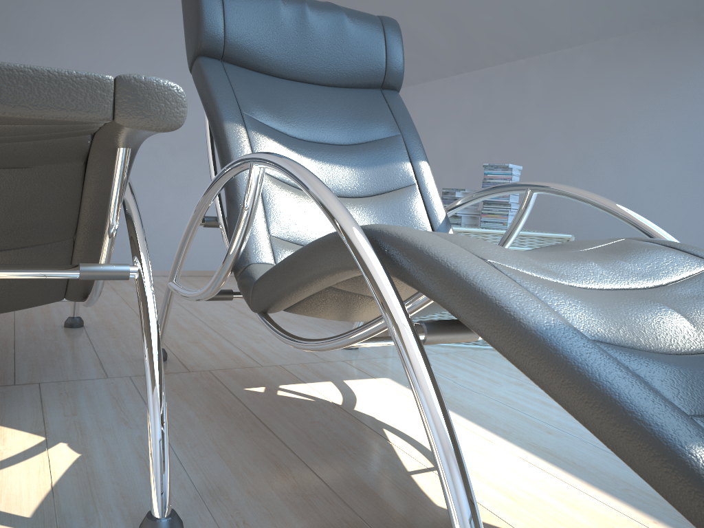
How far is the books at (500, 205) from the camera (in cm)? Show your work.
Endpoints: (502, 163), (497, 229)
True size ≈ 30.2 cm
Size in pixels = √((502 − 497)² + (229 − 163)²) = 66 px
Focal length ≈ 610 px
Distance from the camera = focal length × true size / size in pixels = 610 × 30.2 / 66 = 279.1 cm
